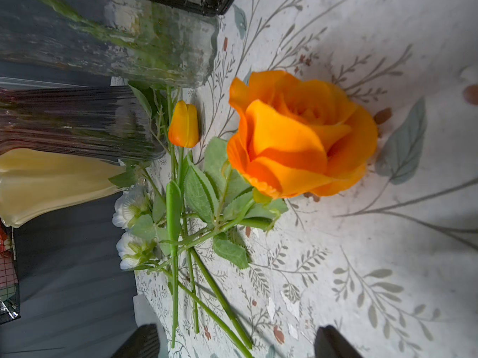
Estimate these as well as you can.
Input: In a depth map from this camera where larger values mean farther, would the orange tulip located at <183, 130> have a larger value than the orange rose located at <302, 147>?
Output: Yes
Input: Looking at this photo, which side of the orange tulip located at <183, 130> holds the orange rose located at <302, 147>, right or left?
Output: Right
Input: Shifting my gaze from the orange rose located at <302, 147> to the orange tulip located at <183, 130> in this shot, do my eyes move right or left?
Output: Left
Input: By the rule that equal-sized things look smaller with distance, which of two equal-sized objects at these positions would seem largest, the orange rose located at <302, 147> or the orange tulip located at <183, 130>?
Output: The orange rose
